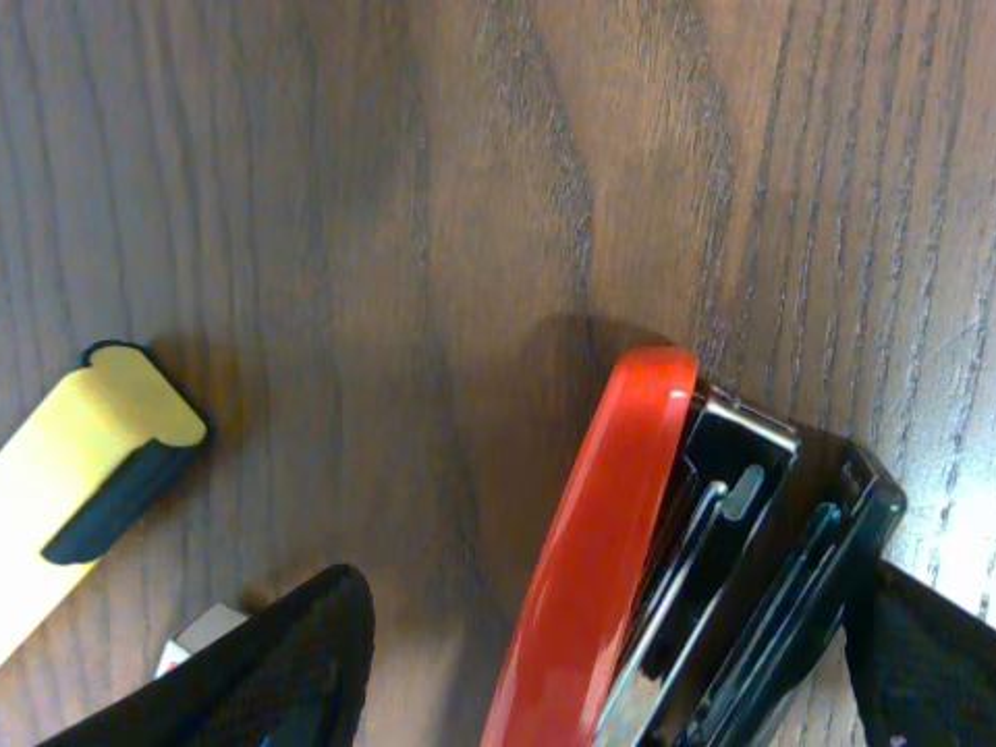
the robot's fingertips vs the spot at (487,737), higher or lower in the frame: higher
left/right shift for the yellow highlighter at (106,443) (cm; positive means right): -8
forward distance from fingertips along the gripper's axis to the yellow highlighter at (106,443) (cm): 2
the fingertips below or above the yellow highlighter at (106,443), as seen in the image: below
